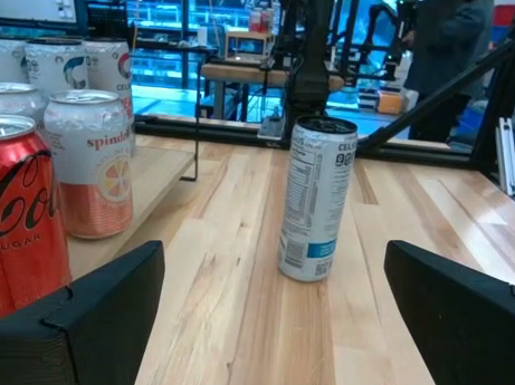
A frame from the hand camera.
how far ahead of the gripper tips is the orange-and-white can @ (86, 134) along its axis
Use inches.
7.2 in
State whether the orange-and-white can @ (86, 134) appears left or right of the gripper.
left
